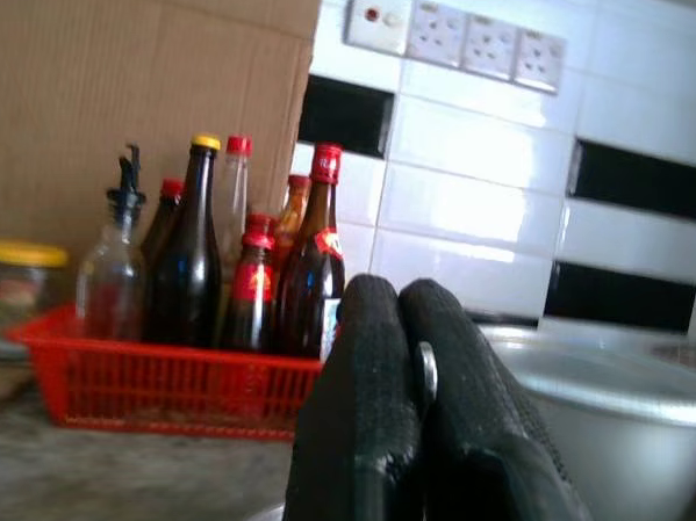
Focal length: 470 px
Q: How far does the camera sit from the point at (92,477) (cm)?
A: 33.3
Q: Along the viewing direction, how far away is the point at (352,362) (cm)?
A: 6.5
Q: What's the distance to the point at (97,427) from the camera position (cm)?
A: 39.6
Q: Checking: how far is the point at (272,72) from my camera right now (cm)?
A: 60.5
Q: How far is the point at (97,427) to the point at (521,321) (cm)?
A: 57.3
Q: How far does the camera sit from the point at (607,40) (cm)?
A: 70.5
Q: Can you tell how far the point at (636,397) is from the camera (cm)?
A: 30.8
